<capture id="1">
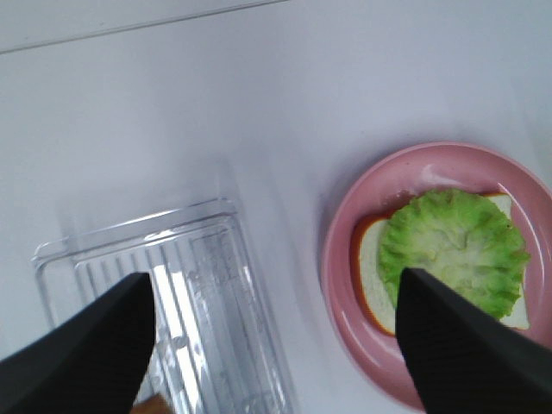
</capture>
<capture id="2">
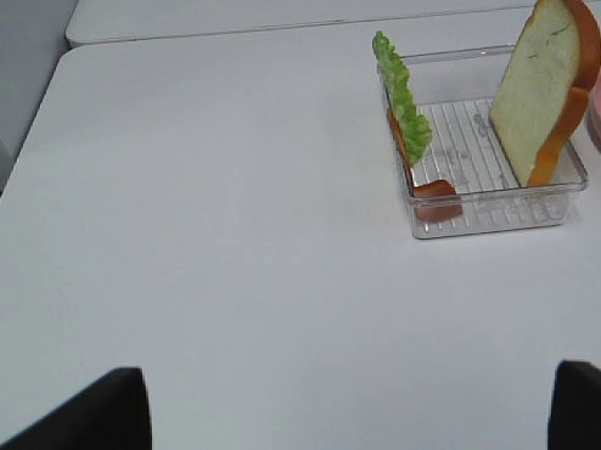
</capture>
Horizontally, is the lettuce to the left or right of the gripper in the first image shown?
right
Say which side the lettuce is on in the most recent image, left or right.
right
